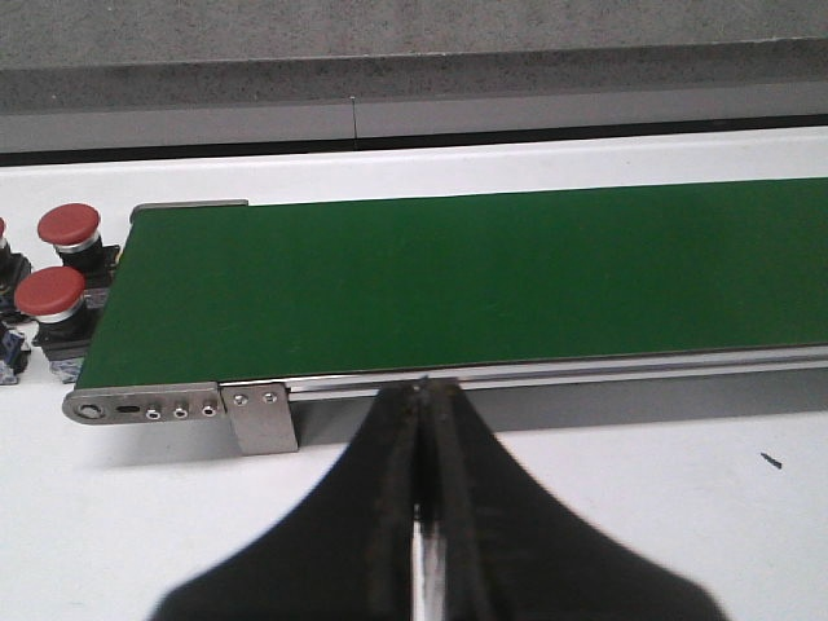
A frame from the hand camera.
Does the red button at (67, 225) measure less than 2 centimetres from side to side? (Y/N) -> N.
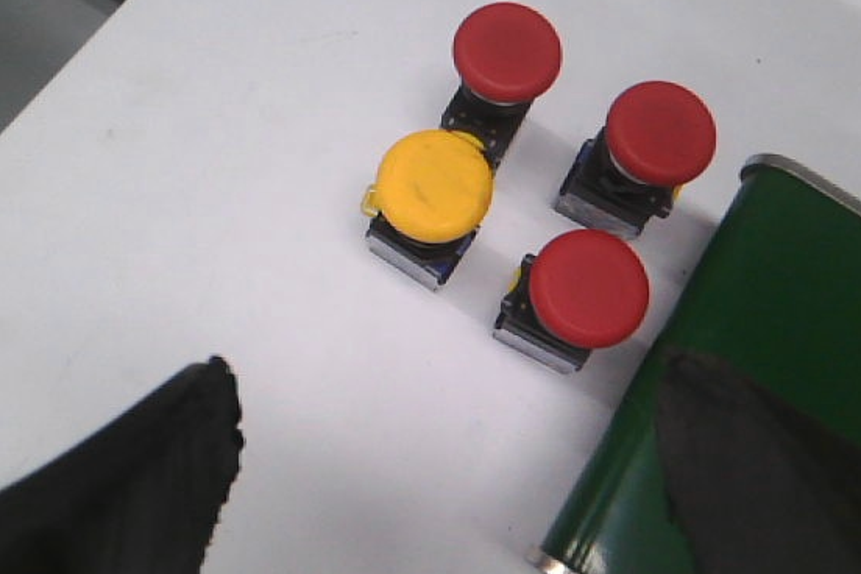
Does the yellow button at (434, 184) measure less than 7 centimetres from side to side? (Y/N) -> Y.
